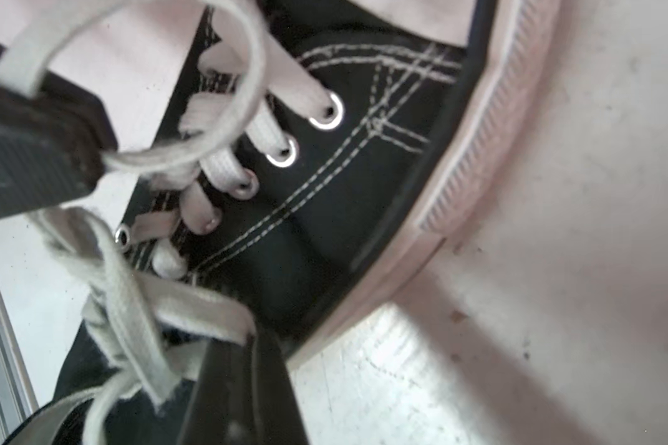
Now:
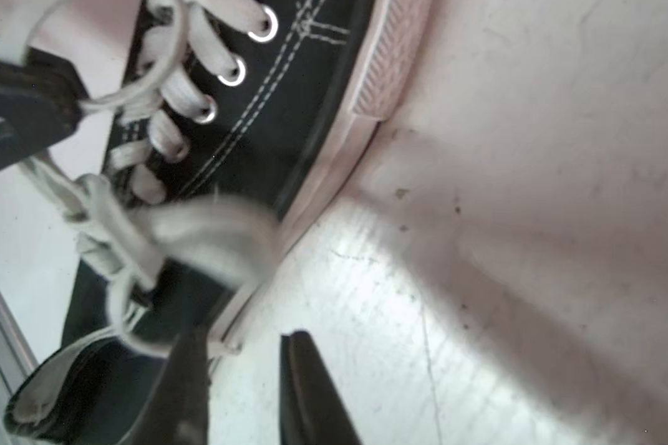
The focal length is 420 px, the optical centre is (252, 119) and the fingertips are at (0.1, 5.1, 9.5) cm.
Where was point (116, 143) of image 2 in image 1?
[140, 208]
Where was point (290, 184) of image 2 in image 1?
[329, 293]
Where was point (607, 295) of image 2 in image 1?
out of view
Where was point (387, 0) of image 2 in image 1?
[479, 114]
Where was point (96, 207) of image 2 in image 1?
[107, 272]
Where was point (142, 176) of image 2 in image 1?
[164, 251]
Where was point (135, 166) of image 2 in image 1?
[158, 240]
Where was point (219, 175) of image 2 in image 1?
[249, 262]
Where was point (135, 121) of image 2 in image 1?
[165, 190]
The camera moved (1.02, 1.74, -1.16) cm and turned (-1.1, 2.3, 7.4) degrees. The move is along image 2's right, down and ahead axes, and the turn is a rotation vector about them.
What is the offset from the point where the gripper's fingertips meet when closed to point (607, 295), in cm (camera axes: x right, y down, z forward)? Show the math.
In image 1: out of view, so can't triangulate
Depth ~ 9.2 cm
Right of the camera ~ 7.8 cm
Down from the camera ~ 3.6 cm
Offset = (right, down, depth) - fingertips = (7.8, 3.6, 9.2) - (0.1, 5.1, 9.5) = (7.7, -1.5, -0.3) cm
Would the fingertips close on that exact spot? no
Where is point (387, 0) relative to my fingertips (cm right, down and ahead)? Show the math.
In image 1: (479, 114)
Lens distortion: small, but non-square pixels can throw off triangulation
Depth ~ 9.9 cm
Right of the camera ~ 3.2 cm
Down from the camera ~ -2.6 cm
Offset = (right, down, depth) - fingertips = (3.2, -2.6, 9.9) - (0.1, 5.1, 9.5) = (3.1, -7.7, 0.4) cm
Would the fingertips close on that exact spot? no
